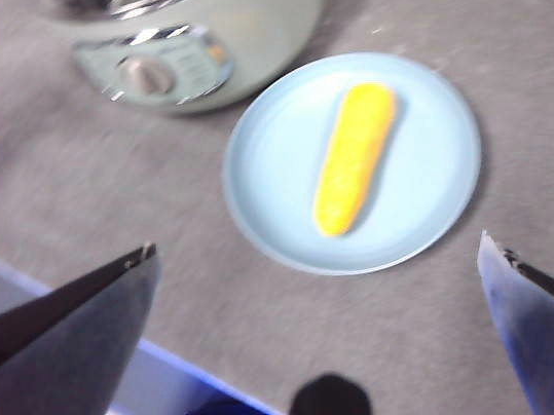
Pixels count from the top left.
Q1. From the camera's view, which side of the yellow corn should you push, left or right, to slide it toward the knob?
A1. right

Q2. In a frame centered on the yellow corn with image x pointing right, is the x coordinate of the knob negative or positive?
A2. negative

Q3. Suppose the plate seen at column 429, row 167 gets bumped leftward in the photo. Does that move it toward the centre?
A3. yes

